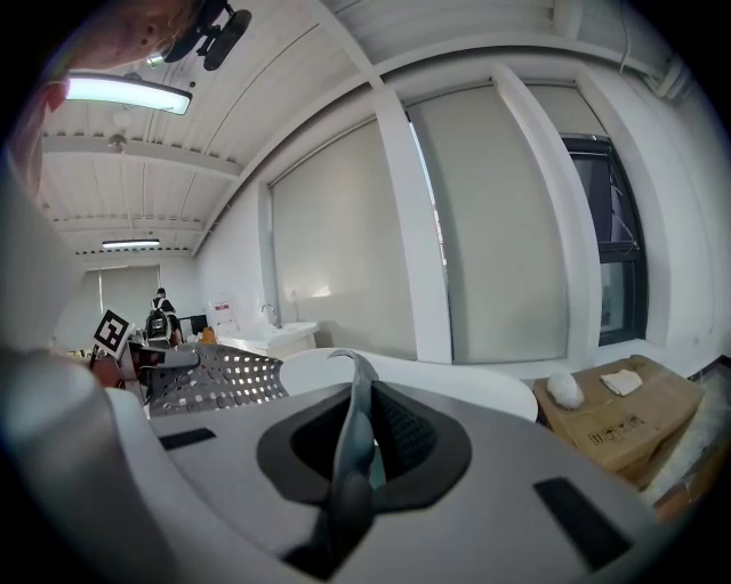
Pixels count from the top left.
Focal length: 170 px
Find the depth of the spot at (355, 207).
About 1.29 m.

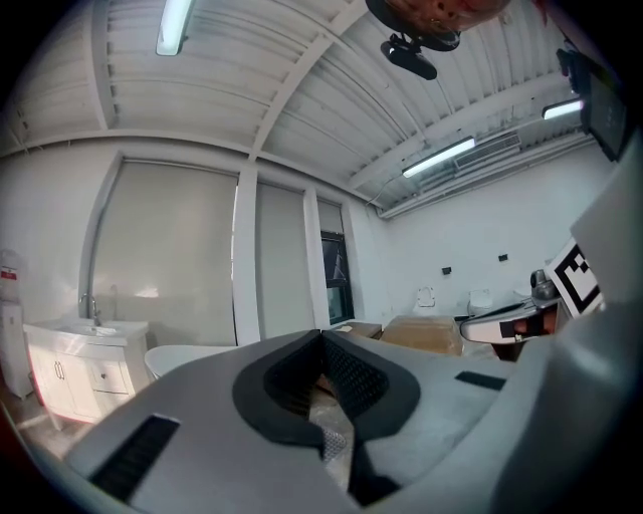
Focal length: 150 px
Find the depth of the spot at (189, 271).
About 1.21 m.

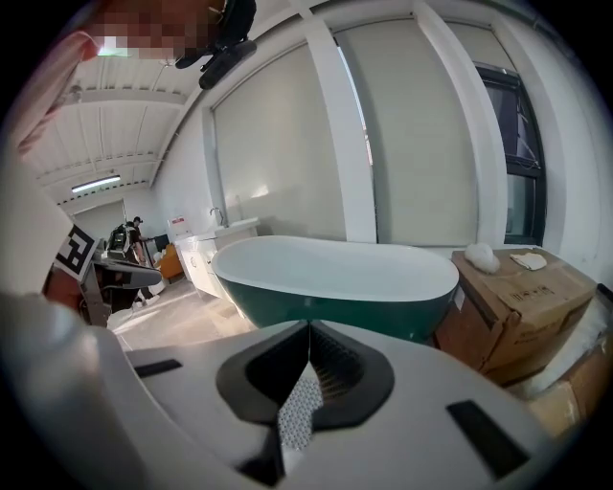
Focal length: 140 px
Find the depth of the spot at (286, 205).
About 1.31 m.

